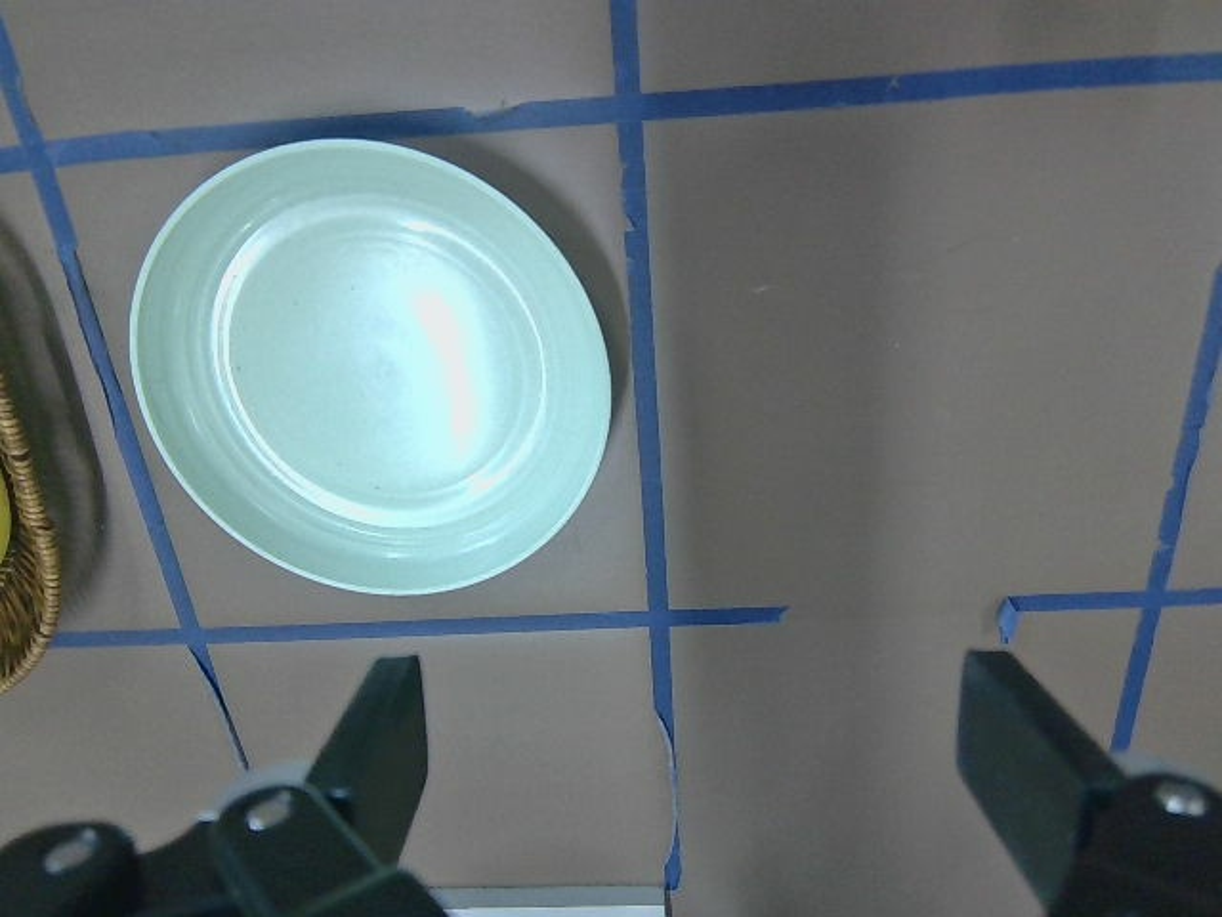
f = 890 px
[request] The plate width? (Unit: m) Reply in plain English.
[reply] The plate: about 0.194 metres.
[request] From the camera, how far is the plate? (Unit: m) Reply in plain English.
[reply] Maybe 0.381 metres.
